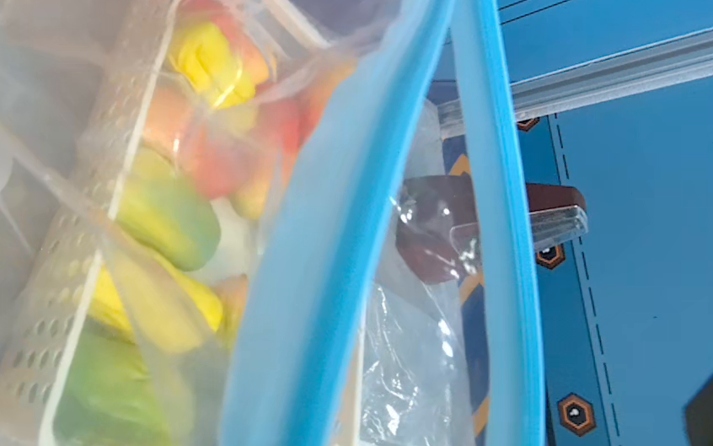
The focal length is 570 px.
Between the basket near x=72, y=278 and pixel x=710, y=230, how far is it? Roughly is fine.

About 31 inches.

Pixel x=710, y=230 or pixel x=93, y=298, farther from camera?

Pixel x=710, y=230.

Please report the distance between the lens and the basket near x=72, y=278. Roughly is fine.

About 11 inches.

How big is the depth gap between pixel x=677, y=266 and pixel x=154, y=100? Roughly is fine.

About 20 inches.

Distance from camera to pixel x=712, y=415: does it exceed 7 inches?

Yes.

